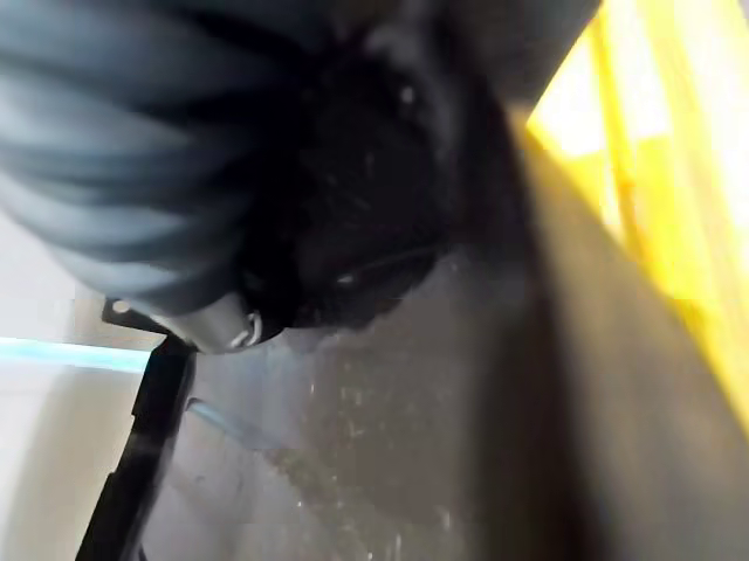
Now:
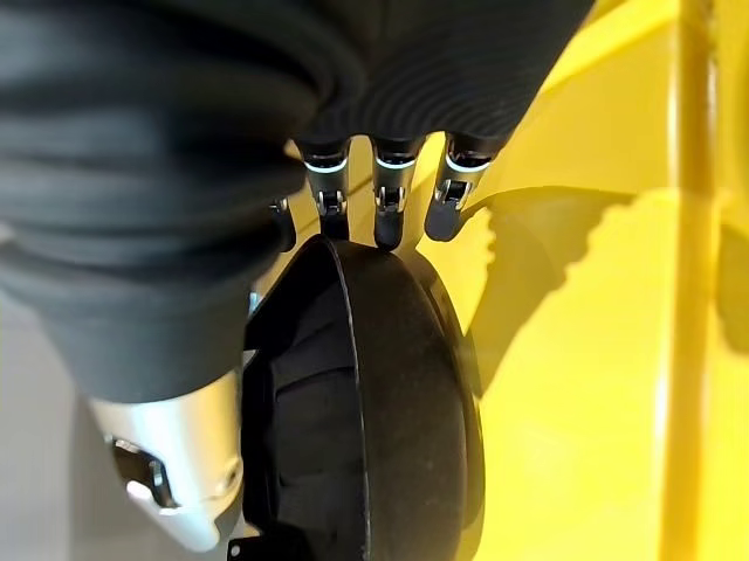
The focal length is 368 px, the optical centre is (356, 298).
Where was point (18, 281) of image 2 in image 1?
moved
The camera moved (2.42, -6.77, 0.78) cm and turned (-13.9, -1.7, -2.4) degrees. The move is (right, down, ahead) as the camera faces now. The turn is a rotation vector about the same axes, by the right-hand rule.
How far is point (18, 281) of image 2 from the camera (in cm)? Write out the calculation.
Same point in image 1: it moved, so can't triangulate
Estimated depth ≈ 5.1 cm
